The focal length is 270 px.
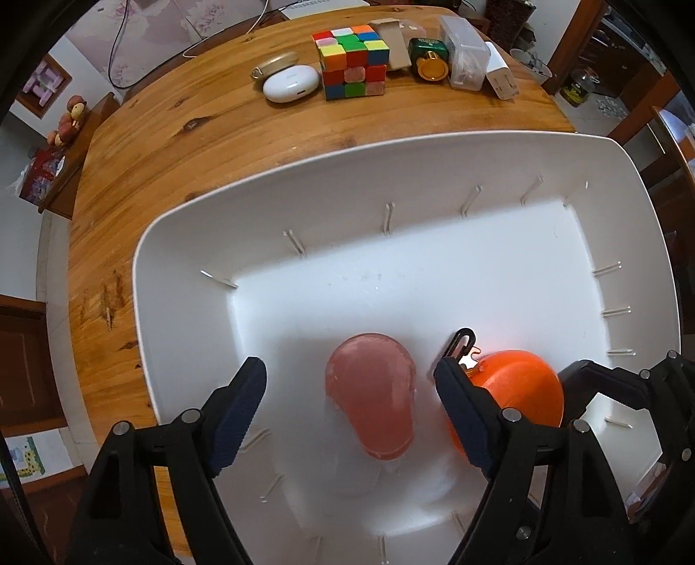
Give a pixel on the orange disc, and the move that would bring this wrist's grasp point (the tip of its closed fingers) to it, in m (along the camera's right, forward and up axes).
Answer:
(521, 391), offset (0.094, -0.015, -0.020)

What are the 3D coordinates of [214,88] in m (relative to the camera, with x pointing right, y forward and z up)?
(-0.153, 0.210, 0.231)

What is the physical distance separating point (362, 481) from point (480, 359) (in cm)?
11.5

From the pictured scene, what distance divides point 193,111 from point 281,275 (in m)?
0.229

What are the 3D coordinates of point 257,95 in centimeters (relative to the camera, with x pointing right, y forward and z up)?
(-9.1, 20.2, 19.4)

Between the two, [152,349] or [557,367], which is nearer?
[152,349]

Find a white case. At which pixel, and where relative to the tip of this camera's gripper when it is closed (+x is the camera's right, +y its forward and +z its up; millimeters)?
[288,84], offset (-52, 46, 214)

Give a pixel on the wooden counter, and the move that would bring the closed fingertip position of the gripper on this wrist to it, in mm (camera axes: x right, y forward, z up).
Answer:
[195, 144], offset (-147, 67, 176)

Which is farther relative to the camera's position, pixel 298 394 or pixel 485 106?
pixel 485 106

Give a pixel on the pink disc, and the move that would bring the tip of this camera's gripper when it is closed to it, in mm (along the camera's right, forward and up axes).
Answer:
(373, 399), offset (14, 15, -28)

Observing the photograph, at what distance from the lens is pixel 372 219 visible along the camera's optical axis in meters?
0.152

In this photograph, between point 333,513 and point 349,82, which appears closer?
point 333,513

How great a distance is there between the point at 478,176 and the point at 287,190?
0.106 meters

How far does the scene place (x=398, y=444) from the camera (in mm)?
143

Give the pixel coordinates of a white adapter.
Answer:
(501,80)

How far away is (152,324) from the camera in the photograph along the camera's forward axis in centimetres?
9.2

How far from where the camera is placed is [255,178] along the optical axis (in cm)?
9.2

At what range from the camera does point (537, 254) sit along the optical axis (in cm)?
16.4

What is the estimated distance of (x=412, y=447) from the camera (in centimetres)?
15.0

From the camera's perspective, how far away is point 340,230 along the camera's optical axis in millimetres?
154

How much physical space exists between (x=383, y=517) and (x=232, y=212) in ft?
0.716

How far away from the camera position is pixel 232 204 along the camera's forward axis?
0.103m

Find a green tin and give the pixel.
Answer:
(429, 59)
